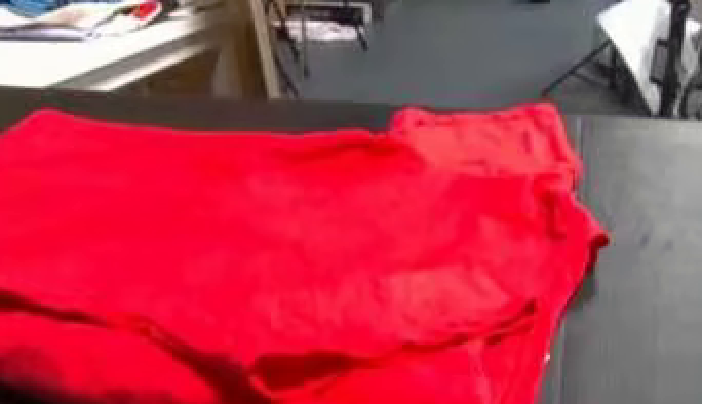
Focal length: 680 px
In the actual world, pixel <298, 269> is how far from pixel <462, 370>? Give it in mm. Looks like 137mm.
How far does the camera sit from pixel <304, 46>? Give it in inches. Approximately 179.4in.
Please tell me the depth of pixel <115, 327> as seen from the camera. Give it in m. Close to 0.323m.
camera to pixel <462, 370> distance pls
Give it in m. Approximately 0.257m.
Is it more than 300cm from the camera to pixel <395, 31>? Yep
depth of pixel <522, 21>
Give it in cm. I'd say 490.6cm.
